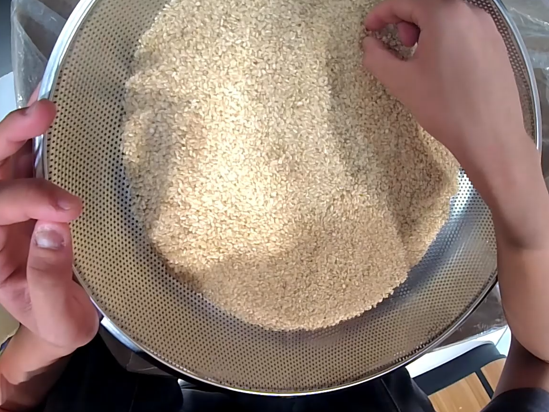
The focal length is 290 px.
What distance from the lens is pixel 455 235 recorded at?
0.263 meters

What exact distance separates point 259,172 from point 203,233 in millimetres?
68

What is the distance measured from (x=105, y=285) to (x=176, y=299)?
0.073 metres

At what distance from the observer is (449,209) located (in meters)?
0.271

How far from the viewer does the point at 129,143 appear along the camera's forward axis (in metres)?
0.193

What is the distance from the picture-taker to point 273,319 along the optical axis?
0.863 ft

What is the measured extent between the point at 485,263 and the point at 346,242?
5.83 inches

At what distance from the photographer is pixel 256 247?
10.11 inches

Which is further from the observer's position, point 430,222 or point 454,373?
point 454,373

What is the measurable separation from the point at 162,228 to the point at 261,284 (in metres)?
0.102

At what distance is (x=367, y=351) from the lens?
0.246m

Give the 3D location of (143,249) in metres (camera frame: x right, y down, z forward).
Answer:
(-0.107, 0.034, 0.219)

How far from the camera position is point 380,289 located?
0.279m

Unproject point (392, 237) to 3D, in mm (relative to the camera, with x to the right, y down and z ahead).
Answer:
(116, 29, 268)

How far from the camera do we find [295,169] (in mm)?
238

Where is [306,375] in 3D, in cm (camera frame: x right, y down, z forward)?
(3.0, 15.0, 22.9)

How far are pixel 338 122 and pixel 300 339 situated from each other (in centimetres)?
20.5

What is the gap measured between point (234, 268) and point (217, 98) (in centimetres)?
14.3

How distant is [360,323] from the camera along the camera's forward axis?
27.4cm

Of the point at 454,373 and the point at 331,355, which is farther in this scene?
the point at 454,373
